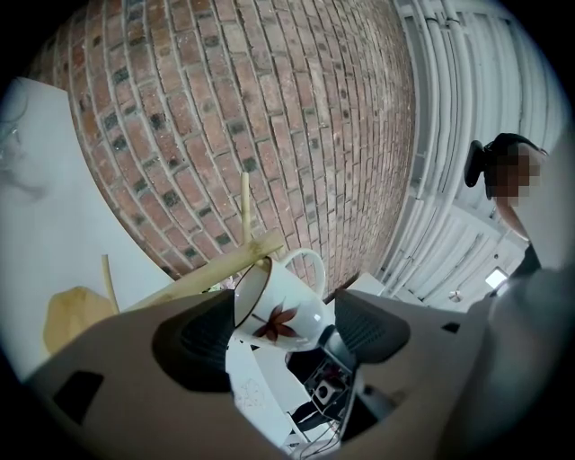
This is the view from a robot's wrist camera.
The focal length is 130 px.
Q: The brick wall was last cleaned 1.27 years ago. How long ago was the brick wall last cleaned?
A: The brick wall was last cleaned 1.27 years ago.
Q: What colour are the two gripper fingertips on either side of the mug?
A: The gripper fingertips are black.
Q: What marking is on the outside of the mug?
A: The mug has a dark reddish-brown flower or leaf shape on its side.
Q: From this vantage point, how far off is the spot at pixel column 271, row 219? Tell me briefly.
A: Close to 0.484 m.
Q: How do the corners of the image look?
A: Dark and rounded off
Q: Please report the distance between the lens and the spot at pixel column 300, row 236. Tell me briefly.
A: About 0.607 m from the camera.
